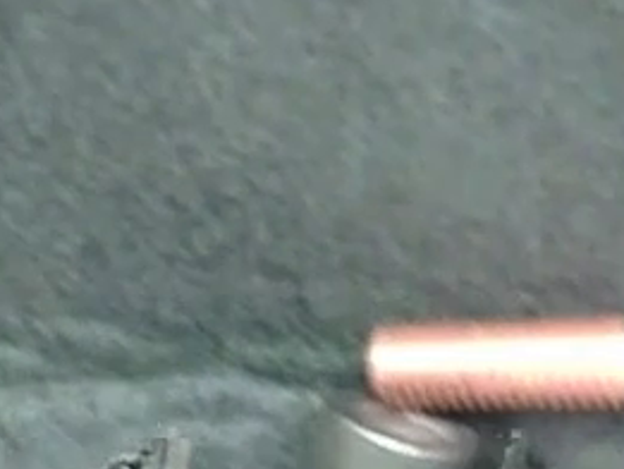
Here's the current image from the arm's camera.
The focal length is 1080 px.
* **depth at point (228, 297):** 15 cm
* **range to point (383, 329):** 14 cm
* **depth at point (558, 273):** 13 cm
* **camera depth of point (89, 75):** 15 cm
